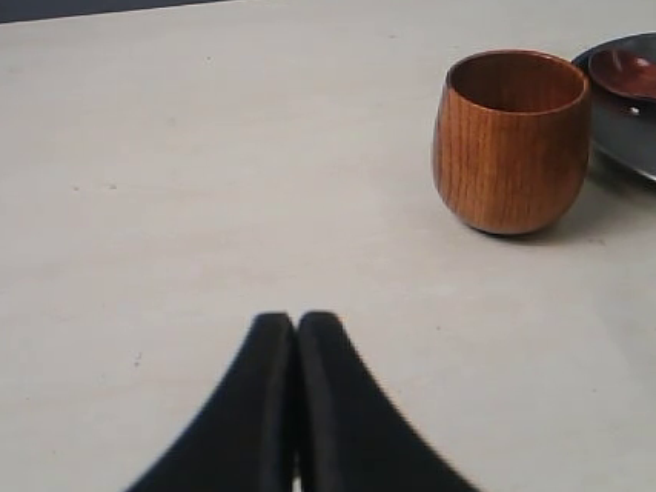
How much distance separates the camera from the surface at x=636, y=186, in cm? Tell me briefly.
Maybe 41.6 cm.
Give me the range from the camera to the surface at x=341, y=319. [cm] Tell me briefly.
Roughly 35.3 cm from the viewpoint.
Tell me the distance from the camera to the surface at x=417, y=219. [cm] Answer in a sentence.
That's 40.5 cm.
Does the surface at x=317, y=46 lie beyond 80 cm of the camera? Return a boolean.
false
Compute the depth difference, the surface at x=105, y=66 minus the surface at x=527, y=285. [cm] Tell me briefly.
by 19.3 cm
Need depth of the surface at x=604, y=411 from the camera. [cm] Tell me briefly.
Somewhere near 31.1 cm.
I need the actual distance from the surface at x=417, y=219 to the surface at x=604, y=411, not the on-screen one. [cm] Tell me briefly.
About 13.5 cm apart.
